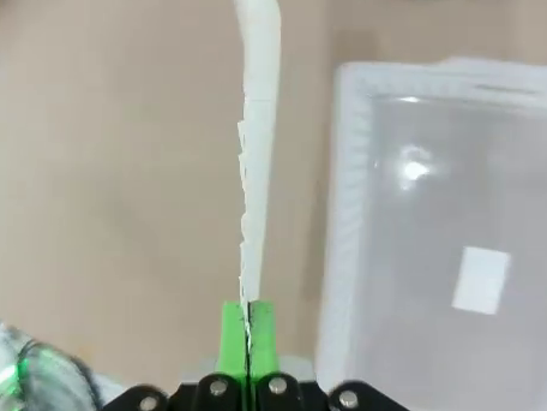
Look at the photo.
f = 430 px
Question: Depth reading at the basket at column 353, row 273? In centimetres, please. Digits only.
Answer: 33.2

Question: Would you say point column 47, row 49 lies more than 71 cm from where the camera is?
Answer: No

Question: Report the point-to-point distance between point column 331, row 215 and the basket at column 353, row 273. In centimetres, please. Digits only.
Answer: 4.8

Question: Estimate depth: point column 331, row 215. In centimetres, please. Digits only.
Answer: 34.4

Question: Find the distance between point column 514, row 97 and the camera. In centimetres, please. Digits only.
Answer: 25.1

